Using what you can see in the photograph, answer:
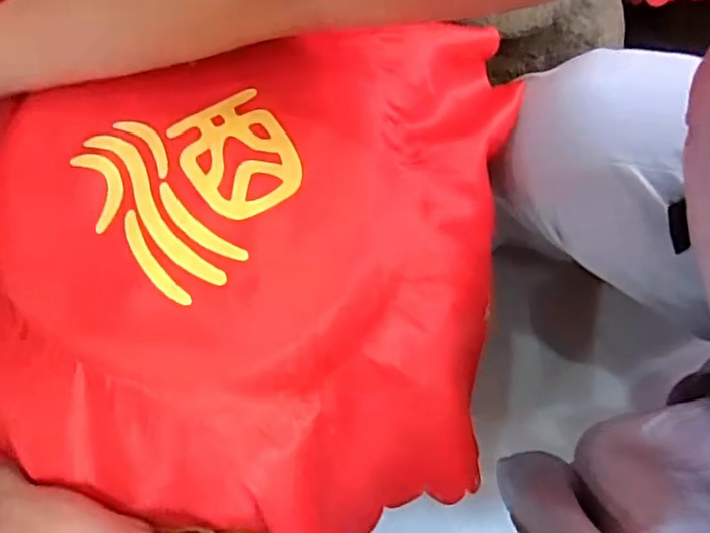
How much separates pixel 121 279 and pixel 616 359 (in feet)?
1.859

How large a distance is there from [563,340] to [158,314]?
52.3 cm

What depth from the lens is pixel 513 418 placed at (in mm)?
701

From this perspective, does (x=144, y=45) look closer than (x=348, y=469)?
Yes

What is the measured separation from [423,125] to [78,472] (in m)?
0.265

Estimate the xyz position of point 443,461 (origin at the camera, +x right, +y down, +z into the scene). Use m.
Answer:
(0.052, 0.111, 0.375)

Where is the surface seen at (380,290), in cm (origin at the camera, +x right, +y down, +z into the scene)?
(1.3, 1.1, 32.4)

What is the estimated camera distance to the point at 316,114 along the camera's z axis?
12.95 inches

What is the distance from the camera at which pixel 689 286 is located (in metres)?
0.450

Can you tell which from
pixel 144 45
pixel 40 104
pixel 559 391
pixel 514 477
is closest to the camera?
pixel 144 45

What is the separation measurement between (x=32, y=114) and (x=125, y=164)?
63mm

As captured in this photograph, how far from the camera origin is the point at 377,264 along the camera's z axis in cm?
32.5

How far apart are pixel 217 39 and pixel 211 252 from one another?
0.105 metres

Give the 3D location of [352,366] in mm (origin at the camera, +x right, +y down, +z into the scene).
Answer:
(-1, 49, 323)

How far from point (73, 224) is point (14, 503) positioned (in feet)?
0.478

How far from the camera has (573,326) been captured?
0.713 meters

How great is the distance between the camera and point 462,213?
1.146 ft

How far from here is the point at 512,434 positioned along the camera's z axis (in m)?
0.697

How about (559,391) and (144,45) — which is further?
(559,391)

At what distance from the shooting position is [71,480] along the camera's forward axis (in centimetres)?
34.7

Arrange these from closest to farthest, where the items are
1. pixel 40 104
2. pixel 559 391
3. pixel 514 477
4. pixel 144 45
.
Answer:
1. pixel 144 45
2. pixel 40 104
3. pixel 514 477
4. pixel 559 391

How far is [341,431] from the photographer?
12.99 inches

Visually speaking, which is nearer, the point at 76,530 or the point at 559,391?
the point at 76,530
